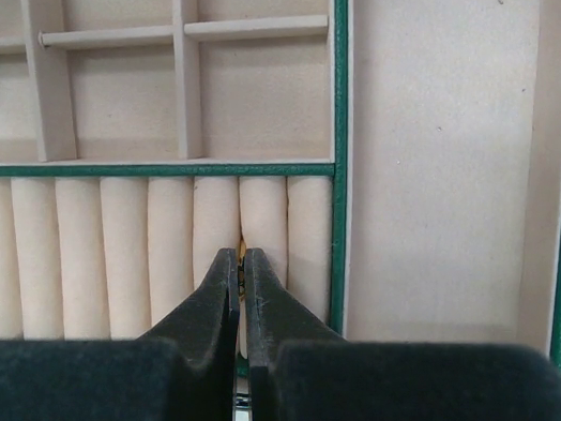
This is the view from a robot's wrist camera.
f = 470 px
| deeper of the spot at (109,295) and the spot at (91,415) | the spot at (109,295) |
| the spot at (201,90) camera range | 15.6 cm |
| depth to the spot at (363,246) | 15.8 cm |
